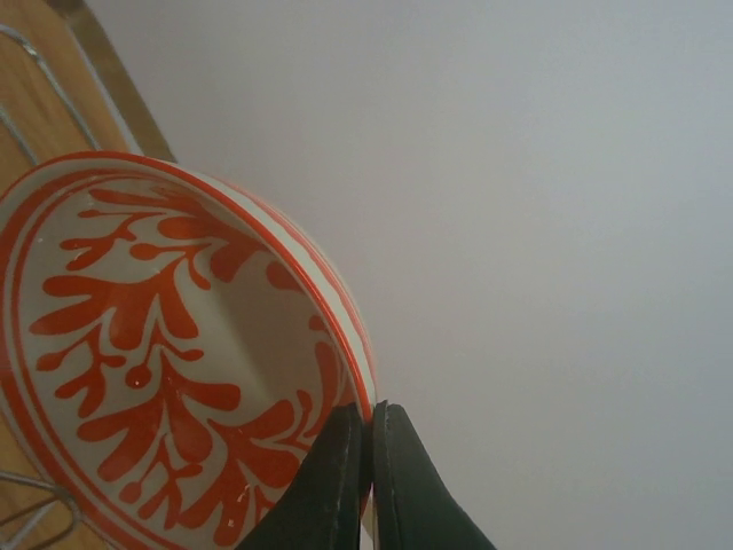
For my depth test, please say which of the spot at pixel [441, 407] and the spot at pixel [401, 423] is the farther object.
spot at pixel [441, 407]

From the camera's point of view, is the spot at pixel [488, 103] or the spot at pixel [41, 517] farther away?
spot at pixel [488, 103]

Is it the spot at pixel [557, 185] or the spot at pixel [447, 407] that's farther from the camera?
spot at pixel [447, 407]

